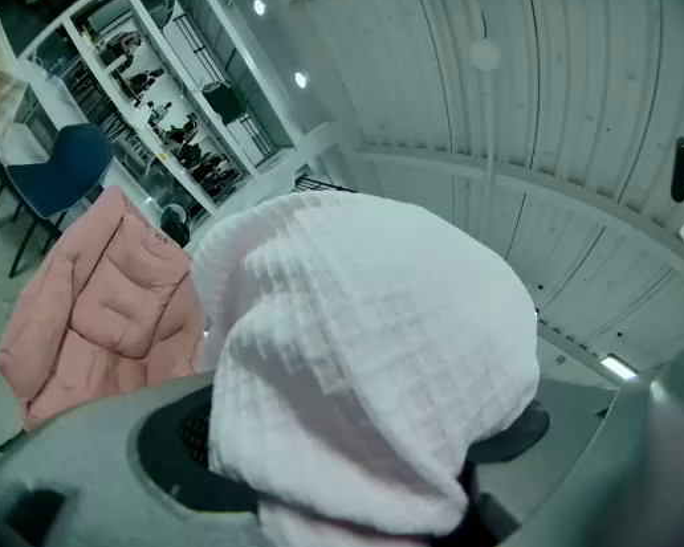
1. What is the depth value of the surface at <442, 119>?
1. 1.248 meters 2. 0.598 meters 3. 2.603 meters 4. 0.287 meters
1. 1.248 meters
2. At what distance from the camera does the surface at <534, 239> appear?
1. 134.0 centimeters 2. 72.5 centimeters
1. 134.0 centimeters
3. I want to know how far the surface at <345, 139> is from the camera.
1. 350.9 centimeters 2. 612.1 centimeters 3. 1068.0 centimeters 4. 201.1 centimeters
4. 201.1 centimeters
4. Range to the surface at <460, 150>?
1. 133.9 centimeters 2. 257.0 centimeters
1. 133.9 centimeters
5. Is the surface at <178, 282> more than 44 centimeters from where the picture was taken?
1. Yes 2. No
1. Yes
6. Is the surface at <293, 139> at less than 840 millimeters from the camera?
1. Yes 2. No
2. No
